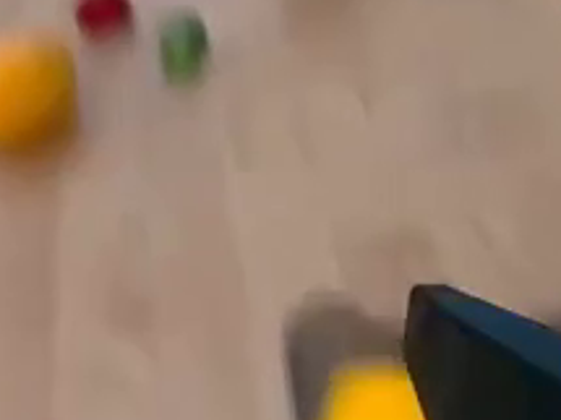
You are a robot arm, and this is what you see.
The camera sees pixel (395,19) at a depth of 0.54m.
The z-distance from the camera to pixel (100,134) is 0.48m.
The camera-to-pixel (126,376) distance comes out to 0.39m.
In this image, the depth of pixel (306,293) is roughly 0.42m.
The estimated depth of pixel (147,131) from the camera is 0.48m.
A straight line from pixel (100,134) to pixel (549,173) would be 0.24m long.
